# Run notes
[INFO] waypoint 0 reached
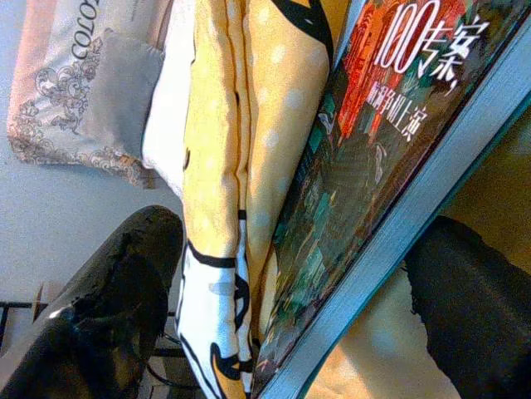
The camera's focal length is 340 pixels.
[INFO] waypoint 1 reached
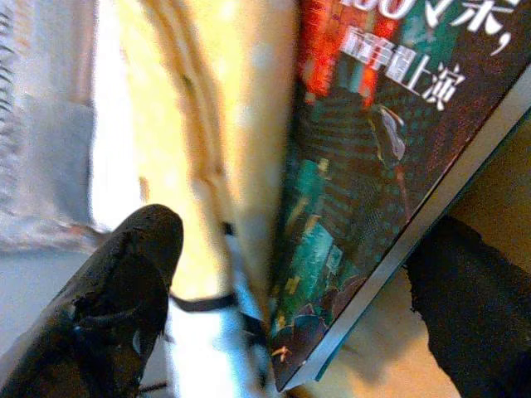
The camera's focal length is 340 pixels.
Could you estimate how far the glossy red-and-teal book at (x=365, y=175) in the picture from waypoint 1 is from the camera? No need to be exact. 9cm
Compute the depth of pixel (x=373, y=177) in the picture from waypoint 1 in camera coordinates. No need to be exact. 9cm
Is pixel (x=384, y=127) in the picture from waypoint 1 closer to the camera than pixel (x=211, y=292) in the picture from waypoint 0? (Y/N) Y
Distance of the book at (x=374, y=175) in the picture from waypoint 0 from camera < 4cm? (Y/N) N
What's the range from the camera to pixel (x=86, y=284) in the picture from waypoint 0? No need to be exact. 6cm
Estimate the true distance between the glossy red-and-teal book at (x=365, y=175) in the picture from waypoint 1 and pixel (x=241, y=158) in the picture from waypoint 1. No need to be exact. 8cm
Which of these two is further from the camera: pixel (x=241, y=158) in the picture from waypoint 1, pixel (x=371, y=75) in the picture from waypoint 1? pixel (x=241, y=158) in the picture from waypoint 1
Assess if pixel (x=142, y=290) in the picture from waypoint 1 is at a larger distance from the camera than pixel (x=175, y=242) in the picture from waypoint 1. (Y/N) N
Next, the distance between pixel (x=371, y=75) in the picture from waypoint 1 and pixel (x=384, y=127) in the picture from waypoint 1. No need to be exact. 2cm
